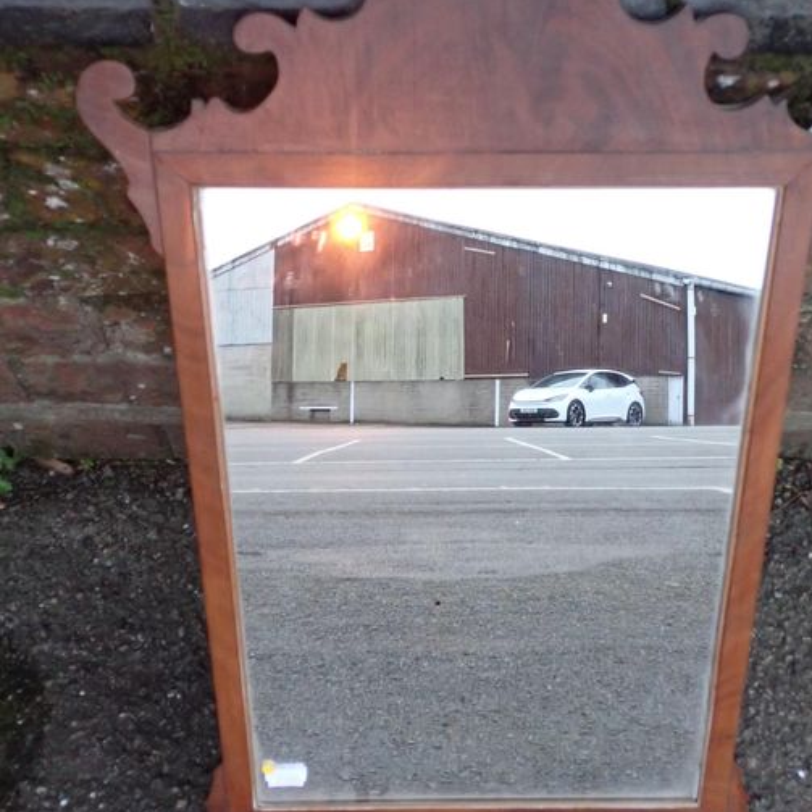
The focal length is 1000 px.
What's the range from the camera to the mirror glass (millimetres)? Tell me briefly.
924mm or so.
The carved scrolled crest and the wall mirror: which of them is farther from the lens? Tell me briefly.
The wall mirror is the farther one.
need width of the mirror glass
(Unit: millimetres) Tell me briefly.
My estimate is 456mm.
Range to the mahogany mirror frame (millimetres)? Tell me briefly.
It's 747mm away.
